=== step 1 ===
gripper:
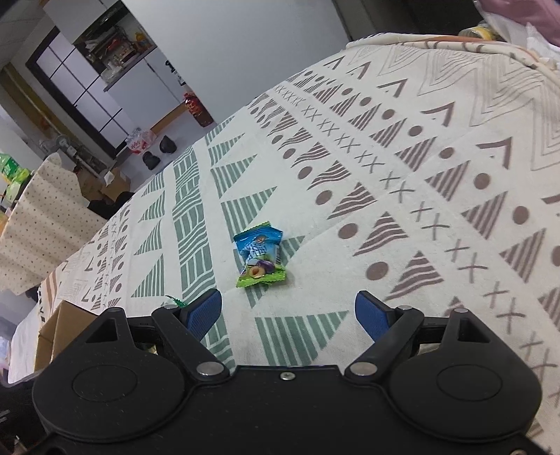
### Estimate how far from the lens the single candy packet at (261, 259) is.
around 0.220 m

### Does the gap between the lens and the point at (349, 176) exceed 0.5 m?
no

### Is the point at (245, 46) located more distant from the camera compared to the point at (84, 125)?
no

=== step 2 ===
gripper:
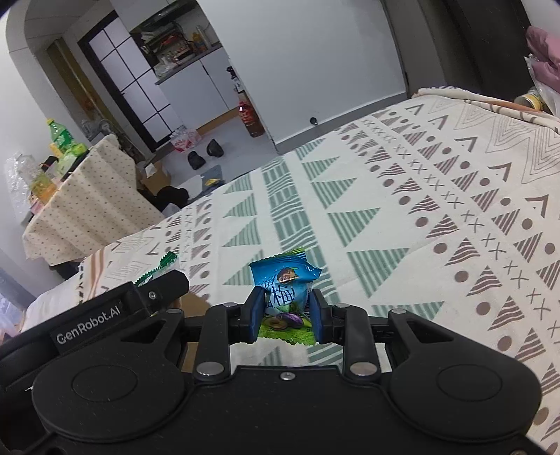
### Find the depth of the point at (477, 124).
around 0.351 m

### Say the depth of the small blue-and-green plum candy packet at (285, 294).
around 0.135 m

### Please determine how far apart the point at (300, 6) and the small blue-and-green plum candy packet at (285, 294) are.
around 1.472 m

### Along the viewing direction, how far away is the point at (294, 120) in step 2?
around 1.468 m

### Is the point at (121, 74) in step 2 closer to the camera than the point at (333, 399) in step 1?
no

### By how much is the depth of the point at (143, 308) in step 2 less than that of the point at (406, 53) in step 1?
0.199 m

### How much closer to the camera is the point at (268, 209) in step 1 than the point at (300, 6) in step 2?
0.703 m

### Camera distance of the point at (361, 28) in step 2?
around 1.097 m

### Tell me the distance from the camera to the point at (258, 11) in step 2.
around 0.980 m

